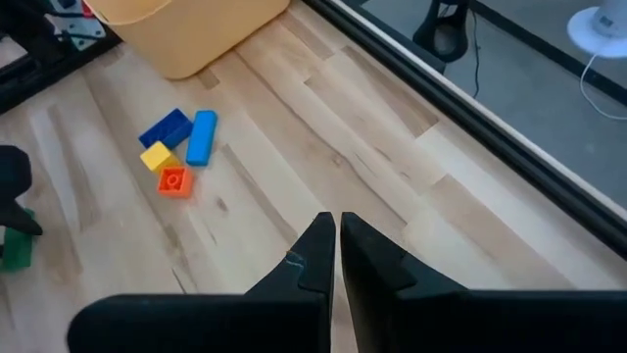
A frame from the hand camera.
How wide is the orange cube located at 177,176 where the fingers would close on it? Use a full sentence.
From the image, the width of the orange cube located at 177,176 is estimated at 3.9 cm.
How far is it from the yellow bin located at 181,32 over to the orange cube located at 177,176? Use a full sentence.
The straight-line distance between the yellow bin located at 181,32 and the orange cube located at 177,176 is 18.2 cm.
